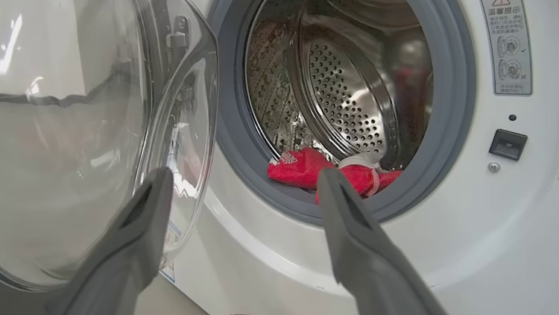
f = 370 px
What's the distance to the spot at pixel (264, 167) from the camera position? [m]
0.548 m
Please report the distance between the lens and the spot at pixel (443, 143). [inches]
13.9 in
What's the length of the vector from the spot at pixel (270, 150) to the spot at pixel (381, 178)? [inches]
7.5 in
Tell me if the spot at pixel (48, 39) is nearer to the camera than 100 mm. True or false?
false
